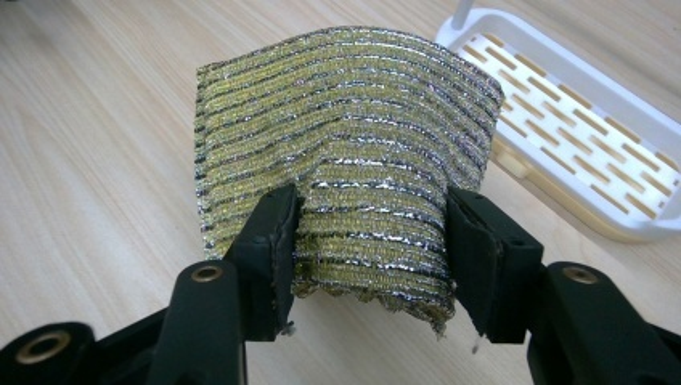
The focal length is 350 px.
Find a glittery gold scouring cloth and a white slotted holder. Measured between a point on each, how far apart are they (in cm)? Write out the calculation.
Glittery gold scouring cloth: at (350, 111), depth: about 9.6 cm
White slotted holder: at (585, 140), depth: about 19.8 cm
Difference across the image: about 13.7 cm
Depth difference = 19.8 - 9.6 = 10.2 cm
Distance = sqrt(difference across the image^2 + depth difference^2) = sqrt(13.7^2 + 10.2^2) = 17.1 cm
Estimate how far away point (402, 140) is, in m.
0.09
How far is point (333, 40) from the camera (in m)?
0.11
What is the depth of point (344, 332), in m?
0.17
